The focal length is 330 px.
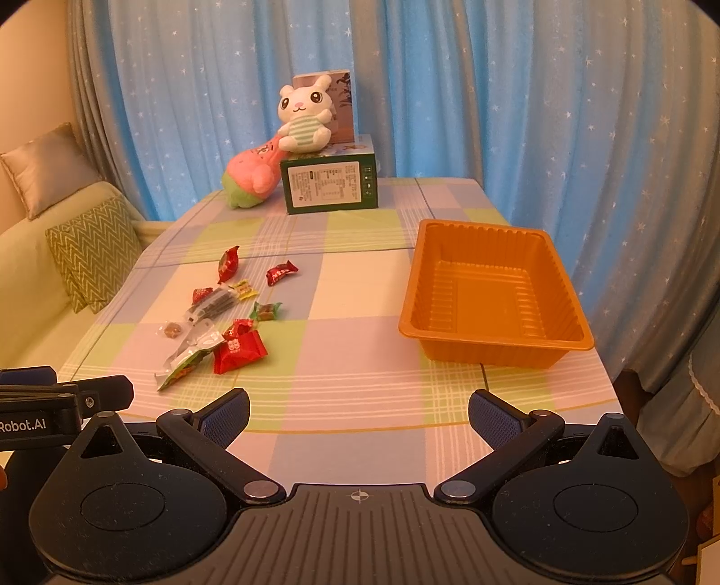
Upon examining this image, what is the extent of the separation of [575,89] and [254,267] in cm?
92.2

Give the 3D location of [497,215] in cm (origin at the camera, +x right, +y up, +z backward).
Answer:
(30.9, 21.3, -68.4)

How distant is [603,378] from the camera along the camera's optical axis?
332 millimetres

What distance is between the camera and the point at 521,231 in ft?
1.603

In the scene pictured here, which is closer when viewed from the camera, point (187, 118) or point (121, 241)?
point (187, 118)

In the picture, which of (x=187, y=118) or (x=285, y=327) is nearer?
(x=285, y=327)

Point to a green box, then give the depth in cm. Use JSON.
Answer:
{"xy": [330, 184], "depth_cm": 68.7}

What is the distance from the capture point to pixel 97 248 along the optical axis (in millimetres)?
1046

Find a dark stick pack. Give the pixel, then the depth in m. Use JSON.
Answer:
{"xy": [213, 301], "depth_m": 0.469}

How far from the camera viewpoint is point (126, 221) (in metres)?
1.182

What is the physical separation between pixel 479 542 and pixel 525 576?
1.1cm

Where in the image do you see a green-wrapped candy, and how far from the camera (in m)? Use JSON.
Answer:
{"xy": [266, 311], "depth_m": 0.458}

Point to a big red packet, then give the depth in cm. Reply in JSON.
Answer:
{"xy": [238, 351], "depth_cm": 38.6}

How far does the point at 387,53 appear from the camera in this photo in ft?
2.325

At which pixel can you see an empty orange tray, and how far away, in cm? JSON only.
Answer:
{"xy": [486, 348], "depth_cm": 33.5}

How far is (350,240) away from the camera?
0.616 metres

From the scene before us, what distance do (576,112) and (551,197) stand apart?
0.274m

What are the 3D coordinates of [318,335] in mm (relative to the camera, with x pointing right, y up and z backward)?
(-51, -31, -435)

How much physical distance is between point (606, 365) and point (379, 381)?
1221mm

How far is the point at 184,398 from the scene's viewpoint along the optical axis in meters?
0.361

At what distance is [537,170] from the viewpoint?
827mm

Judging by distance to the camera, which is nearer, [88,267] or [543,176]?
[543,176]

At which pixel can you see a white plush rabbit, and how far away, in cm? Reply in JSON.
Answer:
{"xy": [304, 119], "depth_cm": 63.3}
